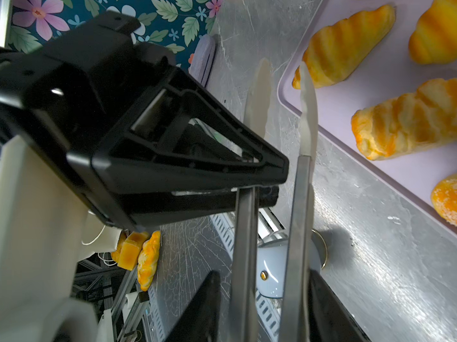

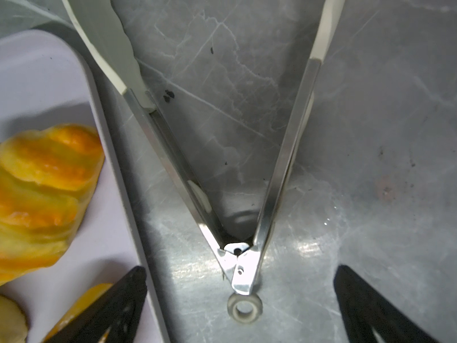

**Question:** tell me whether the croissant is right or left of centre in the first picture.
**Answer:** Right.

